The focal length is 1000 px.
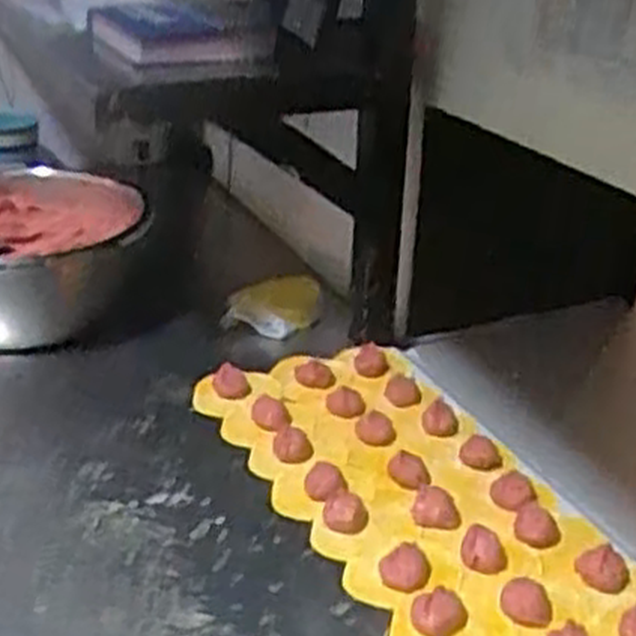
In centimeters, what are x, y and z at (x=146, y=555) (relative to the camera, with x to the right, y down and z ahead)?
(-12.9, 17.9, 74.9)

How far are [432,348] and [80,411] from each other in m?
0.390

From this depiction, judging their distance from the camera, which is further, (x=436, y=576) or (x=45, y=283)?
(x=45, y=283)

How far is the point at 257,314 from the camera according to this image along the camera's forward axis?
3.540ft

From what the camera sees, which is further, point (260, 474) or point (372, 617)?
point (260, 474)

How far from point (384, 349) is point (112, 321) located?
0.288 metres

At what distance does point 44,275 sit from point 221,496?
1.211ft

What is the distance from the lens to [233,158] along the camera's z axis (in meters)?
1.423

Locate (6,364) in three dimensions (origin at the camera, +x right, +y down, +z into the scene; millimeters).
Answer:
(-321, 48, 1025)

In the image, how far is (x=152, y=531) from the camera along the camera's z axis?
772mm

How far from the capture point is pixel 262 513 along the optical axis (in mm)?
805

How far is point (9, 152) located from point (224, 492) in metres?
0.778

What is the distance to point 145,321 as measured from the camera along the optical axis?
1052 millimetres

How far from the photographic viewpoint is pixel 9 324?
1024 mm

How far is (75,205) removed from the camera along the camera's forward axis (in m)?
1.124

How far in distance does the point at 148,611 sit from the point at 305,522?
153mm

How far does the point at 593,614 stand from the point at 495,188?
1.388ft

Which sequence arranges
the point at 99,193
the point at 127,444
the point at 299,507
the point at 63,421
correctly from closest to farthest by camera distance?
the point at 299,507
the point at 127,444
the point at 63,421
the point at 99,193

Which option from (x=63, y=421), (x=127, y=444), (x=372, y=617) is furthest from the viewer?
(x=63, y=421)

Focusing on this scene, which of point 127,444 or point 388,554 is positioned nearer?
point 388,554

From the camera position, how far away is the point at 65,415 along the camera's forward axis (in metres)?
1.006

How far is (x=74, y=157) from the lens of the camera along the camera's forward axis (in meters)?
1.402

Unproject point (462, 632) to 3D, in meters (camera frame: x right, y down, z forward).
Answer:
(0.098, 0.213, 0.680)
